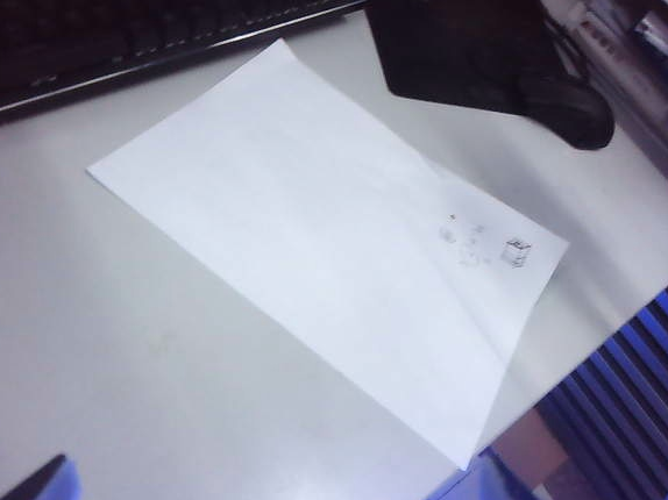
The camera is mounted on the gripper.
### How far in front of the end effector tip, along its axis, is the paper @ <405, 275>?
Around 258 mm.

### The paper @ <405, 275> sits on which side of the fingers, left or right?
Right.

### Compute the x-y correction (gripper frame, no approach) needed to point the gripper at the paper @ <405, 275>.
Right: 63 mm, down: 117 mm.

